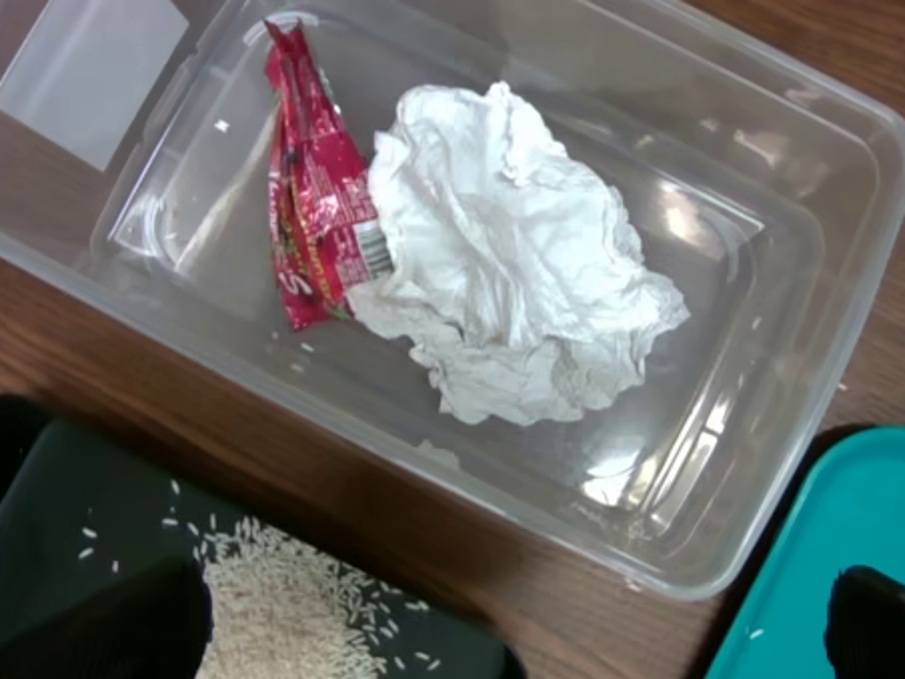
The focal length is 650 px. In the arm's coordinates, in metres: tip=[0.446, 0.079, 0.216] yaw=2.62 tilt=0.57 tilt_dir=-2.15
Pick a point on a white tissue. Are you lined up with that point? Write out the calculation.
White tissue: at (525, 299)
Where the gripper would land: (501, 486)
Error right in the image: about 0.009 m
Error up in the image: about 0.084 m
Image right, in the arm's axes = (cos(yaw), sin(yaw)) = (cos(2.62), sin(2.62)) = (-0.867, 0.498)
Image up, in the arm's axes = (-sin(yaw), cos(yaw)) = (-0.498, -0.867)
Move = error right * image right + error up * image up = 0.009 * (-0.867, 0.498) + 0.084 * (-0.498, -0.867) = (-0.050, -0.068) m
Goal = tip + move = (0.446, 0.079) + (-0.050, -0.068) = (0.396, 0.011) m
Distance to move = sqrt((-0.050)^2 + (-0.068)^2) = 0.084 m
Lined up (within 0.02 m)? 0.084 >= 0.02, so no
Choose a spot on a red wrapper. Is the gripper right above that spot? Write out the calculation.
Red wrapper: at (329, 241)
Where the gripper would land: (501, 486)
Error right in the image: about -0.080 m
Error up in the image: about 0.112 m
Image right, in the arm's axes = (cos(yaw), sin(yaw)) = (cos(2.62), sin(2.62)) = (-0.867, 0.498)
Image up, in the arm's axes = (-sin(yaw), cos(yaw)) = (-0.498, -0.867)
Move = error right * image right + error up * image up = -0.080 * (-0.867, 0.498) + 0.112 * (-0.498, -0.867) = (0.014, -0.137) m
Goal = tip + move = (0.446, 0.079) + (0.014, -0.137) = (0.460, -0.058) m
Distance to move = sqrt(0.014^2 + (-0.137)^2) = 0.138 m
Lined up (within 0.02 m)? 0.138 >= 0.02, so no
